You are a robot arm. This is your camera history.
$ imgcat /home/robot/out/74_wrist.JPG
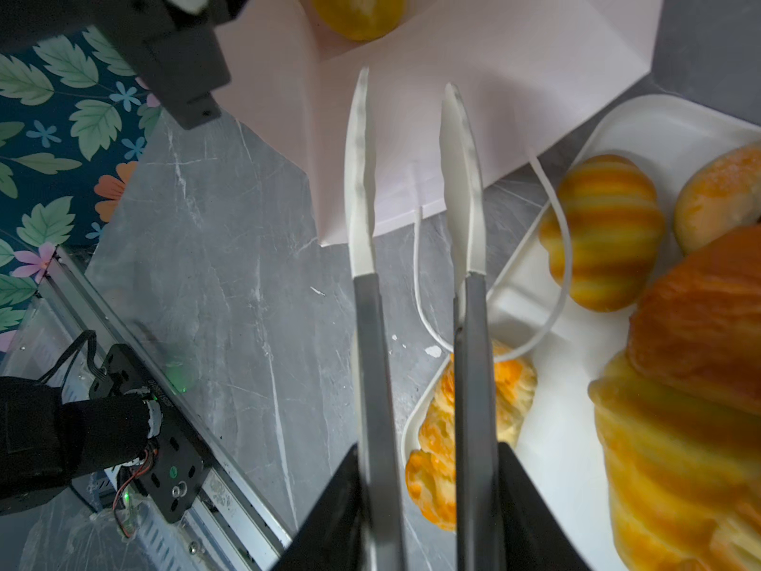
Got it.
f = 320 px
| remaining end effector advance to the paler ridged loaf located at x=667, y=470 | 4 centimeters |
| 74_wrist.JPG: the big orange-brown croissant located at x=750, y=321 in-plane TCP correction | 13 centimeters to the right; 1 centimeter up |
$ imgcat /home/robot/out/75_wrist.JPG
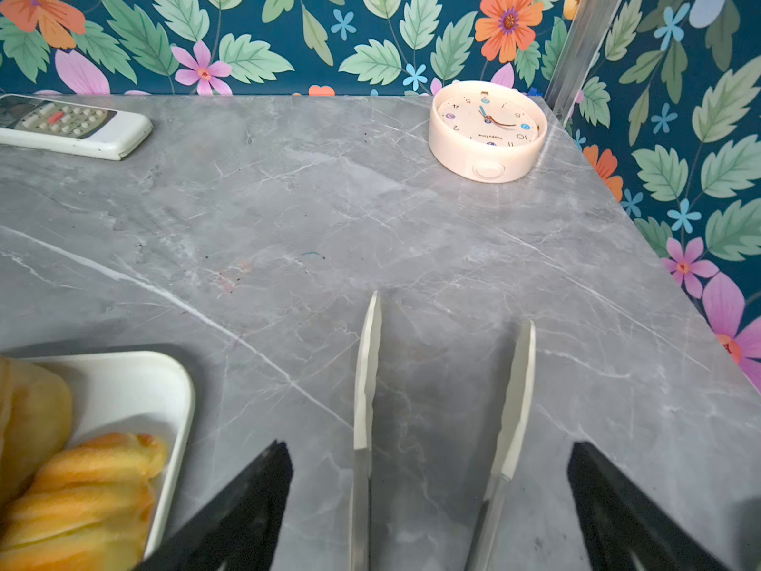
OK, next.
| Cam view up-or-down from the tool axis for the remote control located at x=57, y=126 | up |
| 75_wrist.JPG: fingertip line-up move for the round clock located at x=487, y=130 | 7 centimeters to the right; 7 centimeters up |
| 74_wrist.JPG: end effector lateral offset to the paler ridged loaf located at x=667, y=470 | 12 centimeters to the right |
